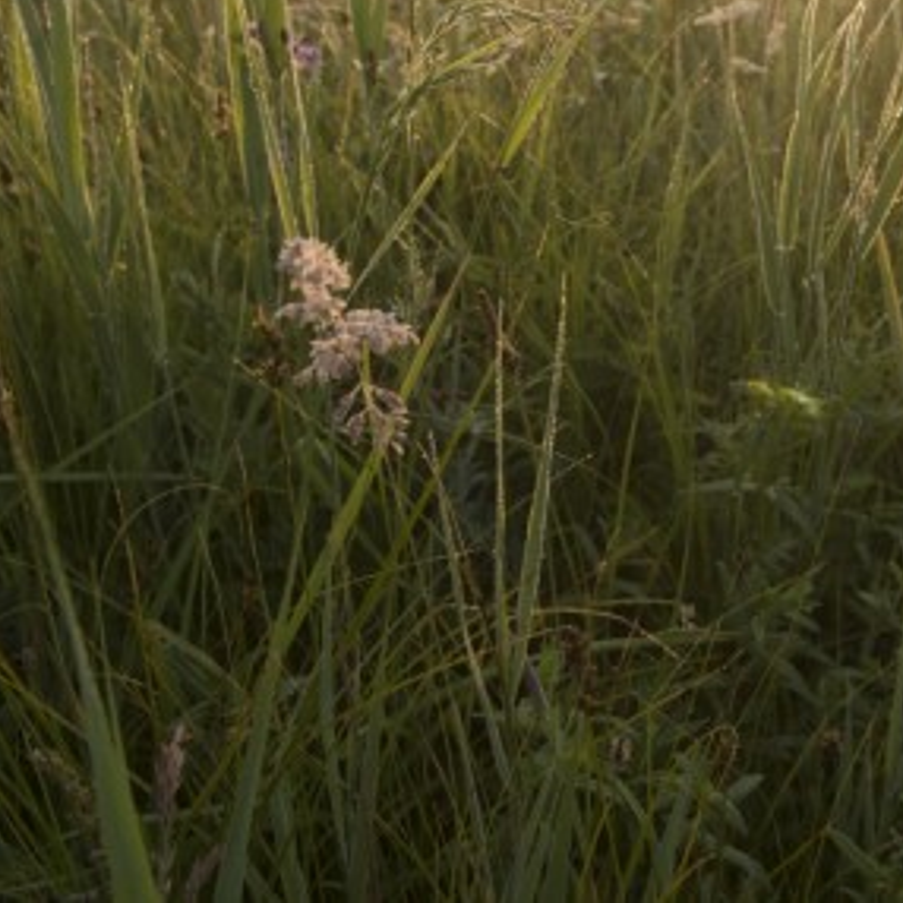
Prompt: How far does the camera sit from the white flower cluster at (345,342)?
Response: 101.7 cm

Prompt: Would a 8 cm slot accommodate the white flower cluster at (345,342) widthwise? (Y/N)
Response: Y

